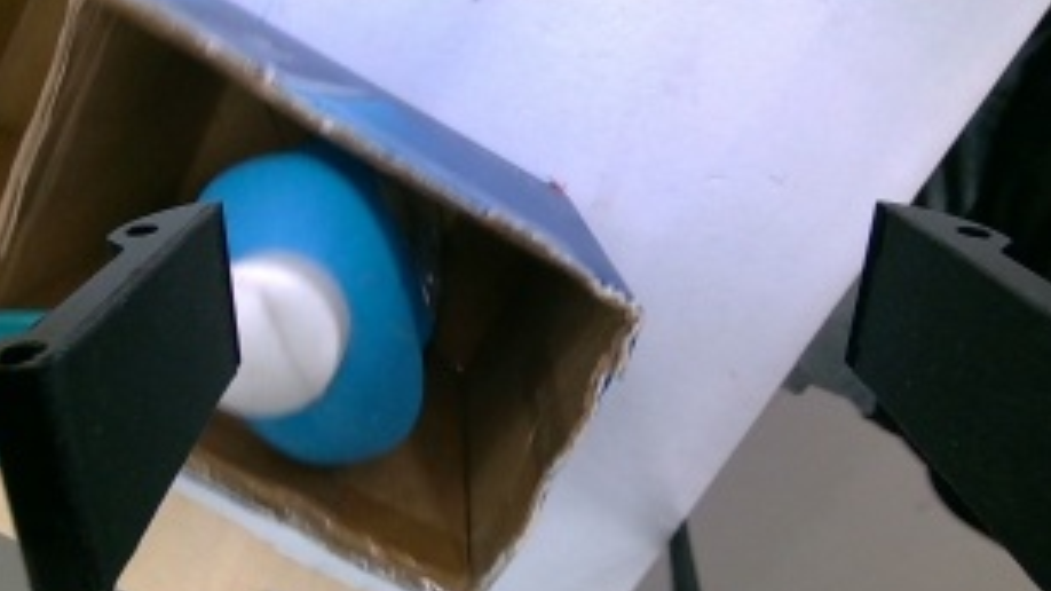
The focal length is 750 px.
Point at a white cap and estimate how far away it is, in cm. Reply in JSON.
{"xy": [293, 314], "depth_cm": 14.5}
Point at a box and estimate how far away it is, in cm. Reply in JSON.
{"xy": [5, 97], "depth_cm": 32.3}
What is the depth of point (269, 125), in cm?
33.0
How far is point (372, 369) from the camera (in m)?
0.17
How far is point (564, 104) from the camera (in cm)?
33.4
